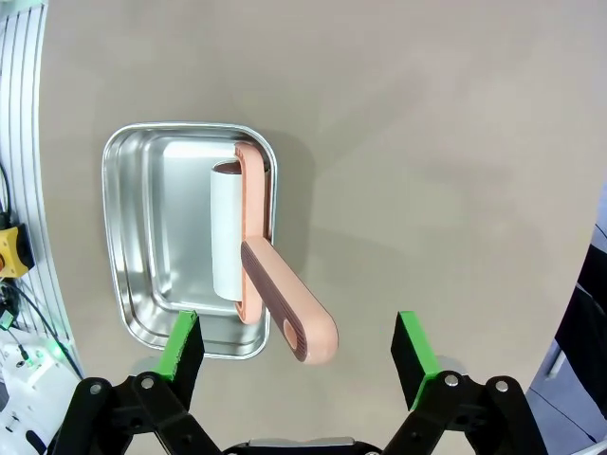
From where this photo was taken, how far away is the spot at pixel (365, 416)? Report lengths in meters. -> 0.371
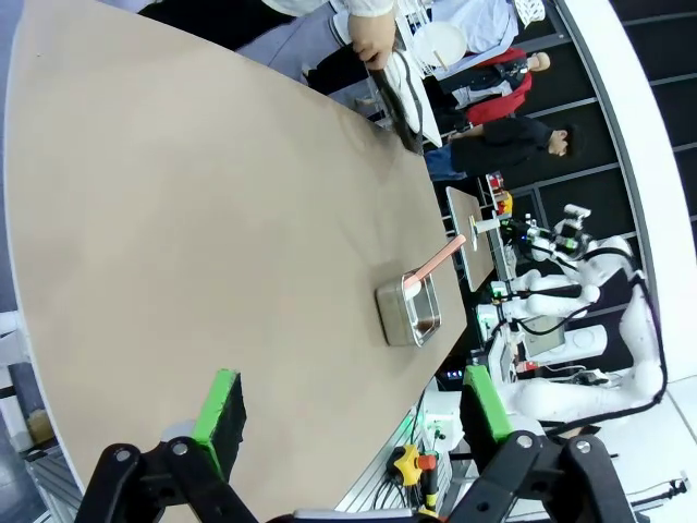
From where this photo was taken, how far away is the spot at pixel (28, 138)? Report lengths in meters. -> 0.210
